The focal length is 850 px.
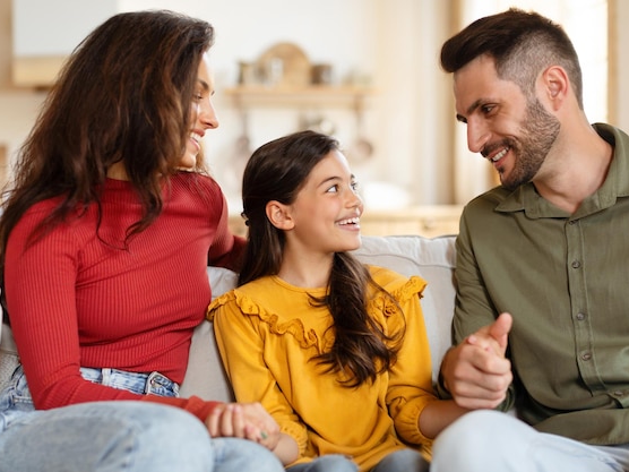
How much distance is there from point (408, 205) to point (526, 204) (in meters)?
3.68

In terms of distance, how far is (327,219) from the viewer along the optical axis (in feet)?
6.16

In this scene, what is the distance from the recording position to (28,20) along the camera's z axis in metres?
5.09

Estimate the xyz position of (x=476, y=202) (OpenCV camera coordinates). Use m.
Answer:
(0.37, -0.08, 1.91)

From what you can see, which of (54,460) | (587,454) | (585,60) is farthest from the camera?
(585,60)

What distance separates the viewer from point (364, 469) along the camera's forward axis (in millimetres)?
1689

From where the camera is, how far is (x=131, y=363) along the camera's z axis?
1.66 meters

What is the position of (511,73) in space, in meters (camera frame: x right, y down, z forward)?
(0.43, -0.35, 1.84)

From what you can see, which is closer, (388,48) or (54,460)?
(54,460)

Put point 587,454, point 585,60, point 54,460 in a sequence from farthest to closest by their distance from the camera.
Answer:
1. point 585,60
2. point 587,454
3. point 54,460

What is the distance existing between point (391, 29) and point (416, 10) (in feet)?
0.66

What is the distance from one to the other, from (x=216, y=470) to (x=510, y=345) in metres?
0.76

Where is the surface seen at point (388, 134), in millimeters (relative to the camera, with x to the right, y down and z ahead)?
(489, -673, 5610)

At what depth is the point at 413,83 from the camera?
18.3ft

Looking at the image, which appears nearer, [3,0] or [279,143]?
[279,143]

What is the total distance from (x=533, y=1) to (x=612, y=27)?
1024 millimetres

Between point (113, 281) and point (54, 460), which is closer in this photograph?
point (54, 460)

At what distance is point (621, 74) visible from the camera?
3.52 m

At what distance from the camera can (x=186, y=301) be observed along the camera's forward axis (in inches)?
69.5

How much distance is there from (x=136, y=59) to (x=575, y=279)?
974 mm

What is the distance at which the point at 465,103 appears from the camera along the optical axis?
1.86m

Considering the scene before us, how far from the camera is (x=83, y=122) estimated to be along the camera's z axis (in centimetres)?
164

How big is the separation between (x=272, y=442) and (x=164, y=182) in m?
0.61
